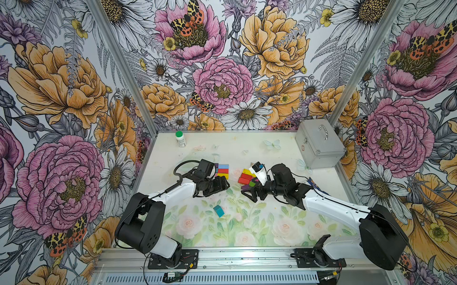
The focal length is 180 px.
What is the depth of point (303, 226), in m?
0.846
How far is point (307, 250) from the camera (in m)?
0.772
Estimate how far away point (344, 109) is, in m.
1.099
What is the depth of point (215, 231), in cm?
83.2
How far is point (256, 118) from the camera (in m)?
1.206
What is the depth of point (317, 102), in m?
1.104
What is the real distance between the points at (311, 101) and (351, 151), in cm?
37.1
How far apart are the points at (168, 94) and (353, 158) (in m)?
1.118
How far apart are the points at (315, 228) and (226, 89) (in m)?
0.847
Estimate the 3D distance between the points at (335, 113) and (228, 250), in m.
1.007
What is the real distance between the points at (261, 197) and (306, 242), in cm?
31.4
